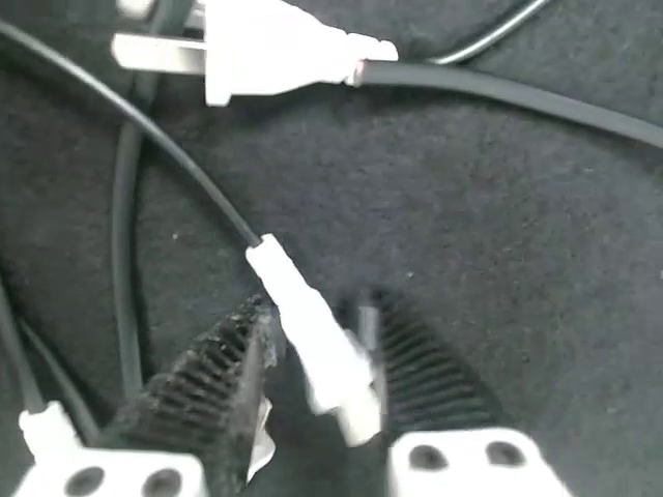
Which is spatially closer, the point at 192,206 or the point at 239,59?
the point at 239,59

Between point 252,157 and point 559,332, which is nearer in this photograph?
point 252,157

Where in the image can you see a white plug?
(332, 374)

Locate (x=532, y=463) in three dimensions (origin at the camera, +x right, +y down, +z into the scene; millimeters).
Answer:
(33, 35, 75)

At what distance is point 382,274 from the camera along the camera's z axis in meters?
0.121

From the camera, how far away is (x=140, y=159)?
0.105 meters

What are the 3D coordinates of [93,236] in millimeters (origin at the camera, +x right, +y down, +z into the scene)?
(-54, -1, 110)

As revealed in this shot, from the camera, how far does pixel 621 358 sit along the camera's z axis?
138 millimetres

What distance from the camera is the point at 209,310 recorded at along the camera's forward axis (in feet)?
0.390

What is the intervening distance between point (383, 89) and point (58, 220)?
79 mm

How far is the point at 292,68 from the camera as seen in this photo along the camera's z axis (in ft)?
0.303

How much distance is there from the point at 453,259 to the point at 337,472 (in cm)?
7.3

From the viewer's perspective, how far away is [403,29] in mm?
102

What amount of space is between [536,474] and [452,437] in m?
0.013

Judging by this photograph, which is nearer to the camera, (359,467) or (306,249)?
(306,249)

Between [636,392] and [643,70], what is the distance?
0.094 m

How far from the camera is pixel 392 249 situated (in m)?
0.119

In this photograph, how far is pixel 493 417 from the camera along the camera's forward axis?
0.087m
